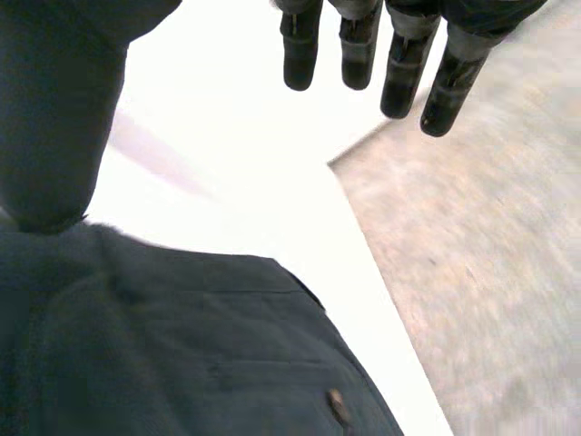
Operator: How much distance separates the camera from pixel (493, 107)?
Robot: 27.6in
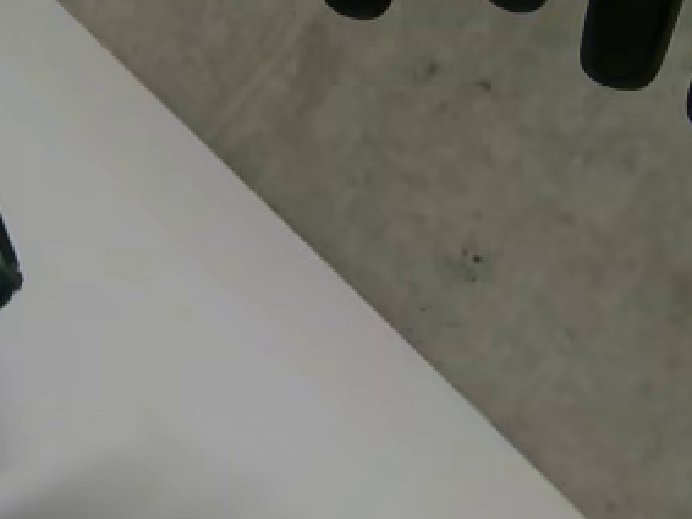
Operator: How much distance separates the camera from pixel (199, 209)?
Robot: 23.5in
